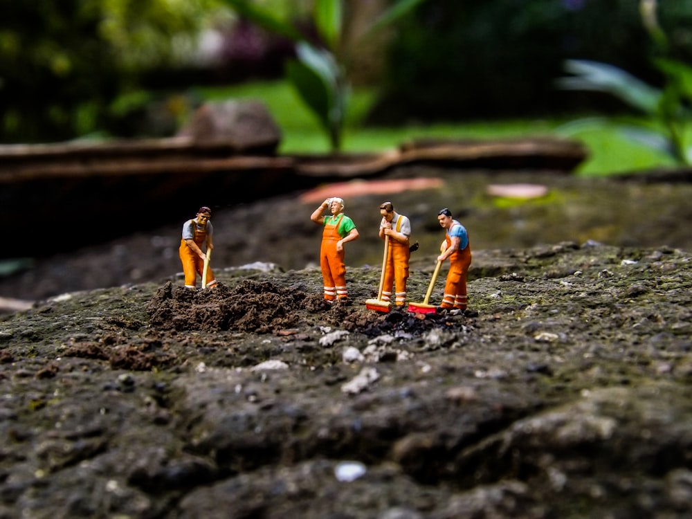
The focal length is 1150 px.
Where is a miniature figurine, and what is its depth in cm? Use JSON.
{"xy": [333, 246], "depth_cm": 23.2}
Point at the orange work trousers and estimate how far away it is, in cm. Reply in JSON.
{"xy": [333, 263], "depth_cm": 23.2}
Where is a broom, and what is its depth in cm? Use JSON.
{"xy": [378, 301], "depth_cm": 22.6}
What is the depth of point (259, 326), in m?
0.223
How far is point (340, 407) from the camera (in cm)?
19.0
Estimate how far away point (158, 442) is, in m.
0.187
